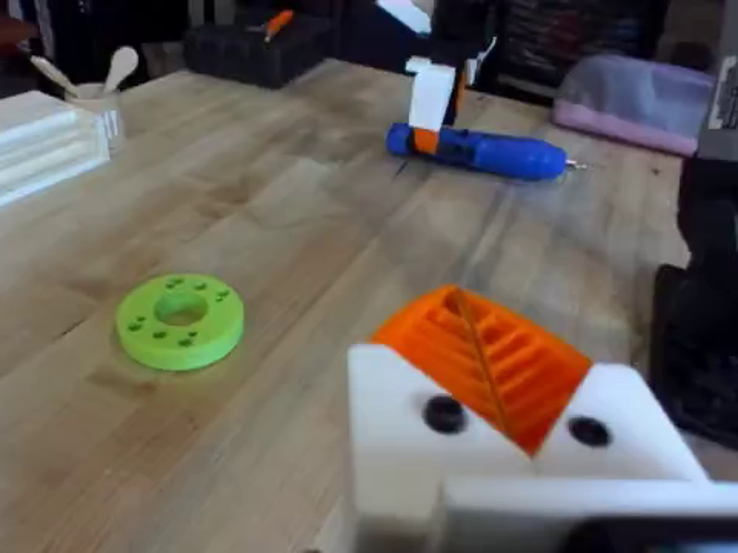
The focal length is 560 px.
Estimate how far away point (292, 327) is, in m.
0.43
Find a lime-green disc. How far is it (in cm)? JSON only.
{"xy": [180, 314], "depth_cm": 42.4}
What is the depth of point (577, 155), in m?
0.73
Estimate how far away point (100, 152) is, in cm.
61.5
